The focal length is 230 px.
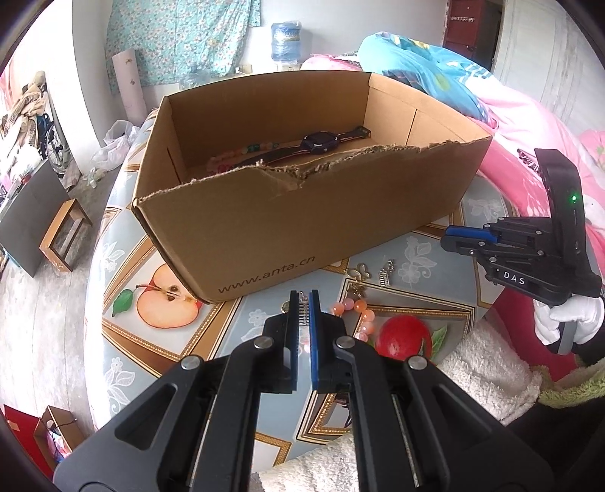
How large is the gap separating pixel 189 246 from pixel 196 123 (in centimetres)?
21.5

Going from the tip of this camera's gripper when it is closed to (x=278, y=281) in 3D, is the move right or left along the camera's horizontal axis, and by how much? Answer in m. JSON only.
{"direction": "left", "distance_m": 0.020}

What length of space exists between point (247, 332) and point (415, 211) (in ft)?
0.583

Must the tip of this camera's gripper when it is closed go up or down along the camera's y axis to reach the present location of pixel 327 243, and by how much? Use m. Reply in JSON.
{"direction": "up", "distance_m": 0.033}

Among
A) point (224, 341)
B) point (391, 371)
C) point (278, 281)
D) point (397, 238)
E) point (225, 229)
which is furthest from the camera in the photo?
point (397, 238)

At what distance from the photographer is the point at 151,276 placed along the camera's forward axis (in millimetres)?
181

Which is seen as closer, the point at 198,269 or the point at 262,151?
the point at 198,269

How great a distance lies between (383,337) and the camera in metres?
0.160

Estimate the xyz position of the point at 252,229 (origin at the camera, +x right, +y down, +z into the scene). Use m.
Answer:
(-0.028, -0.006, 0.123)

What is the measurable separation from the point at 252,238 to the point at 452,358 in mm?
190

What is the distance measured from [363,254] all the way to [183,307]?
0.542 ft

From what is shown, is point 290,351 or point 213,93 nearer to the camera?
point 290,351

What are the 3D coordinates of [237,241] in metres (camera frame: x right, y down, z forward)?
(-0.037, 0.000, 0.126)

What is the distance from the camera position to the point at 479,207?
24.8 centimetres

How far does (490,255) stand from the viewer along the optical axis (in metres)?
0.152

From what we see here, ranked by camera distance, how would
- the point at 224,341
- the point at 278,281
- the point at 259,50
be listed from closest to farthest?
the point at 224,341 → the point at 278,281 → the point at 259,50

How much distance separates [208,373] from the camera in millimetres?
68

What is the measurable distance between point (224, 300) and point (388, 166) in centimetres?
15.2

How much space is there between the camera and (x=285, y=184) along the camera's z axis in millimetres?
108

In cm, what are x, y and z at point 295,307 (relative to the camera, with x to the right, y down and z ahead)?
(-0.4, 3.1, 10.4)

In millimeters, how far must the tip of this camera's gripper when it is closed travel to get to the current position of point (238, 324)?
67

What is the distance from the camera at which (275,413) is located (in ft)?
0.405

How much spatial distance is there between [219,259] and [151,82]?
219.0cm

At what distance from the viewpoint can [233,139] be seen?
0.938 feet

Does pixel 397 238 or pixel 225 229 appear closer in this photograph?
pixel 225 229

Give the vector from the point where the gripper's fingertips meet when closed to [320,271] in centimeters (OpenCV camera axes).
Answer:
(1.4, -0.9, 6.6)

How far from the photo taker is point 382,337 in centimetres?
16.0
